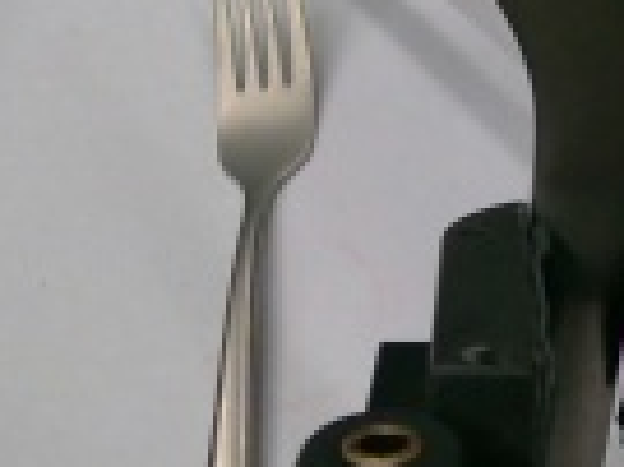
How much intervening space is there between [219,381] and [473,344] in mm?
138

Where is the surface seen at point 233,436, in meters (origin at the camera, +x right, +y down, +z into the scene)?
(-0.014, 0.040, 0.203)

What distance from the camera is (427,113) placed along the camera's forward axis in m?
0.227

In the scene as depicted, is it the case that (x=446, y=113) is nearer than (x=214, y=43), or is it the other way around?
(x=446, y=113)

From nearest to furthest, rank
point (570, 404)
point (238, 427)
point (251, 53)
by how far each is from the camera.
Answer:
point (570, 404) < point (238, 427) < point (251, 53)

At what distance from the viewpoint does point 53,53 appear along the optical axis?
27.2 cm

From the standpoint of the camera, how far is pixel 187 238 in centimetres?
23.2

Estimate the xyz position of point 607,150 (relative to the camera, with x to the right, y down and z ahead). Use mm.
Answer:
(24, -7, 80)

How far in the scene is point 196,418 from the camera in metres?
0.210

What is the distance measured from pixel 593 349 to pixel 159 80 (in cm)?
18.4

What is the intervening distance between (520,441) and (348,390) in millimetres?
130

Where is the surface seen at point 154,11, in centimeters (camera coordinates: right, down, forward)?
(-3.9, -5.7, 26.8)

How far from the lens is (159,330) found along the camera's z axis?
223 millimetres

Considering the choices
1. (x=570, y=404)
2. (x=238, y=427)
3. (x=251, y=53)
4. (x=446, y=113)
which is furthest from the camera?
(x=251, y=53)

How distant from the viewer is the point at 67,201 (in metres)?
0.247

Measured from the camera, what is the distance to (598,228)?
0.275 feet

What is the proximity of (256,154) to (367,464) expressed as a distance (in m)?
0.169

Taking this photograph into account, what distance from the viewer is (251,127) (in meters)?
0.238

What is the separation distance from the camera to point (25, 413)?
0.732ft

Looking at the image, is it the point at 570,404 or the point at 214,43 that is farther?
the point at 214,43

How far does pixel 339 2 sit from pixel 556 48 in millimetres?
179

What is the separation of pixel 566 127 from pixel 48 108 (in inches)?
7.98
